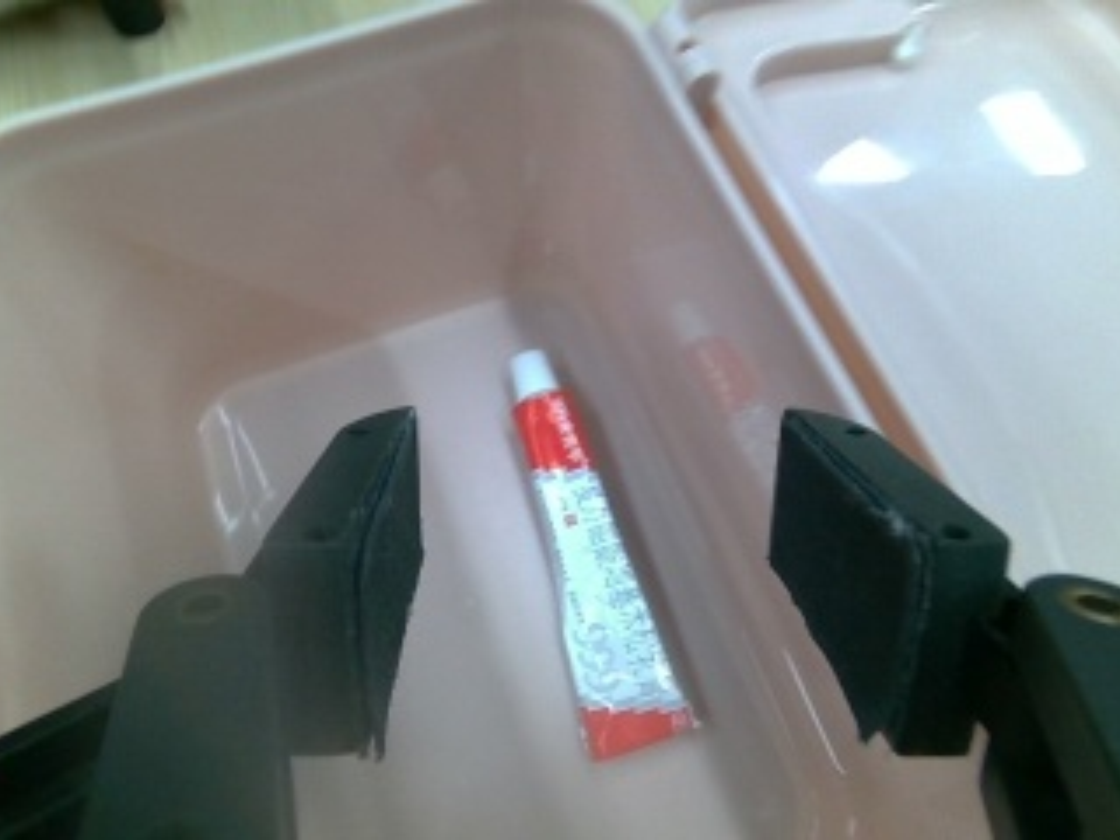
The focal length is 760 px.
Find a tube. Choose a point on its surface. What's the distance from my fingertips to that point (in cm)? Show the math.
Where the fingertips would meet: pixel (590, 463), depth ≈ 11.2 cm
Tube: pixel (586, 558), depth ≈ 23.5 cm
Forward = object depth − fingertip depth = 23.5 − 11.2 = 12.3 cm
Right of the fingertips ≈ 0.8 cm
Down from the fingertips ≈ 3.6 cm
Distance = √(forward² + right² + down²) = √(12.3² + 0.8² + 3.6²) = 12.8 cm
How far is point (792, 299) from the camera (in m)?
0.145
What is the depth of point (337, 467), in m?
0.086
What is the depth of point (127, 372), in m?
0.222
